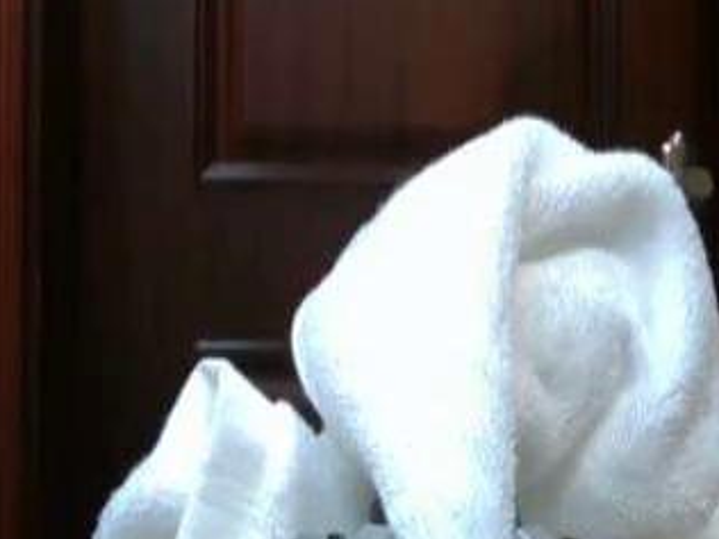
Between the surface at (649,467) and the surface at (711,96), the distance is 0.690 metres.
The estimated distance from the surface at (497,424) to the surface at (547,203) is 0.060 metres.
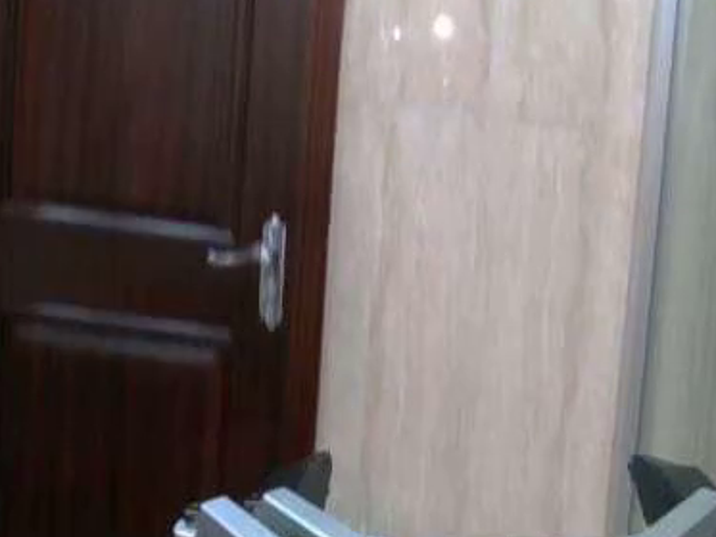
Between the surface at (363,169) and the surface at (185,334), the distance is 0.431 metres.
The estimated distance from the surface at (684,326) to the surface at (183,328) is 0.893 metres.
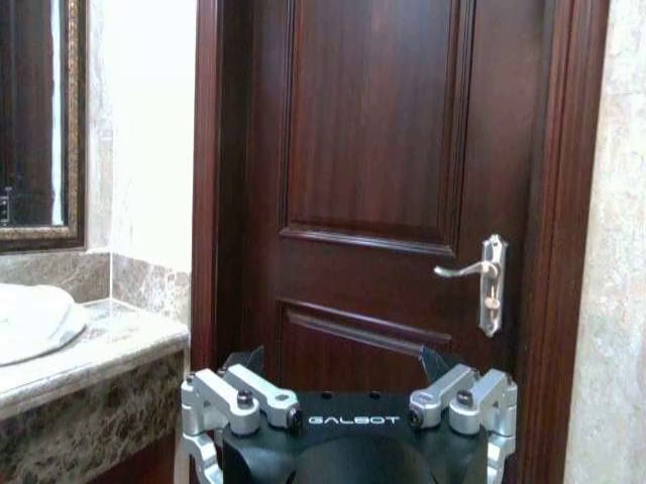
Between the surface at (421,136) and the surface at (103,281), the distance is 1.003 metres.
The estimated distance from the surface at (371,428) to the surface at (121,108) is 1.198 metres.
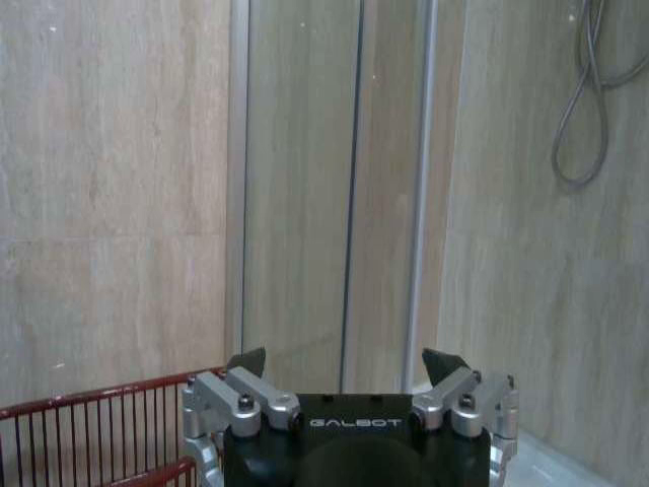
Between the surface at (219,230) and the surface at (218,49), the distance is 0.300 metres.
The estimated distance from the surface at (178,74) to the surface at (262,267) is 0.345 metres.
